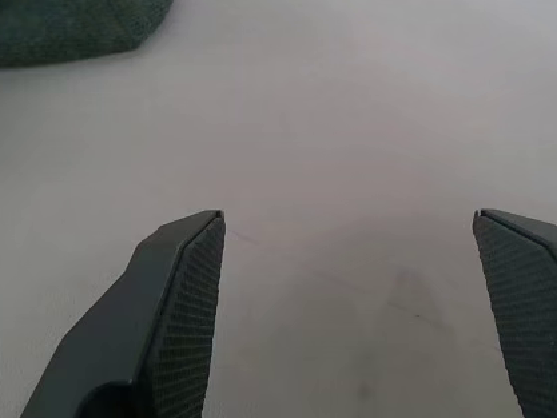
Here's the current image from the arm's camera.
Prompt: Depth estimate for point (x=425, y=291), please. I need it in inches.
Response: Roughly 4.3 in from the viewpoint.

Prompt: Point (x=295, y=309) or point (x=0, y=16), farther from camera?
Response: point (x=0, y=16)

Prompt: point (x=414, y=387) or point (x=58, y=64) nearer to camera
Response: Point (x=414, y=387) is closer.

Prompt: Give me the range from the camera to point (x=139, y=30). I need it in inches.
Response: 6.0 in from the camera.

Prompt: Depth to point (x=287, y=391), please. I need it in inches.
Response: Close to 3.7 in.

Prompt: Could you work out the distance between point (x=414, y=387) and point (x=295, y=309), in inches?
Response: My estimate is 1.0 in.

